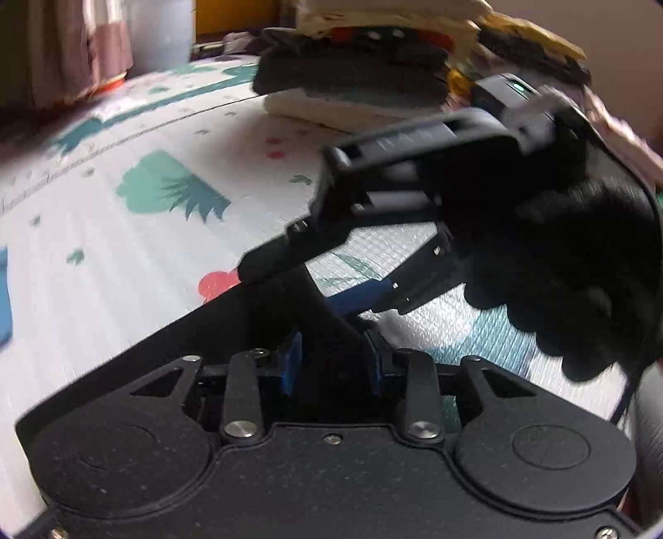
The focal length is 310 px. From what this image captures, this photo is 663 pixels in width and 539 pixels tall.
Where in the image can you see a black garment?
(265, 327)

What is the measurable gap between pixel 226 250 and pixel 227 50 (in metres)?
1.265

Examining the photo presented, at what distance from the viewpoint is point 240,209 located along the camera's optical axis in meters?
0.324

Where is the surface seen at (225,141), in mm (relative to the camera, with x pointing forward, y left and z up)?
(443, 172, 203)

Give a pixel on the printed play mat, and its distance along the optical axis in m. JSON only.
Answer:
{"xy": [124, 248], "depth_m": 0.267}

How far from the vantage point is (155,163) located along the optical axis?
0.388 m

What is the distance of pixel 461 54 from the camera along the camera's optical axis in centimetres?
35.6

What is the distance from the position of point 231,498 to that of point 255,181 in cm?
36.4

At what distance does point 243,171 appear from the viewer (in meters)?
0.380

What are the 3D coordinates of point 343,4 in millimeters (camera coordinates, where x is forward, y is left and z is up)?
(296, -15, 348)

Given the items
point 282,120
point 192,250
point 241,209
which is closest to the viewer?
point 192,250

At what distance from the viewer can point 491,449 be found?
0.162 feet

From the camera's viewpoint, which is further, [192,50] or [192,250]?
[192,50]

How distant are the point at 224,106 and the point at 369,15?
1.264ft

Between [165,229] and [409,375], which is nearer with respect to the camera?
[409,375]

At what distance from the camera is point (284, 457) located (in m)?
0.053

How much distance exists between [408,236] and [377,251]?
0.046 metres

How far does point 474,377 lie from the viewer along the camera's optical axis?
79mm

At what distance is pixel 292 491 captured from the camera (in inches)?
1.74
